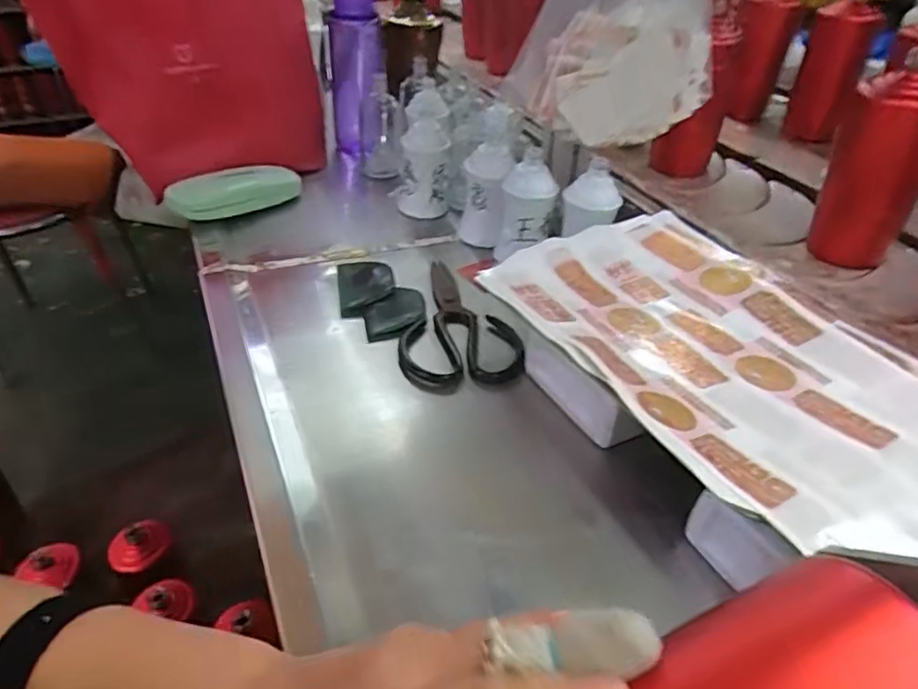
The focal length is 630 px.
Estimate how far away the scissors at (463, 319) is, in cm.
58.1
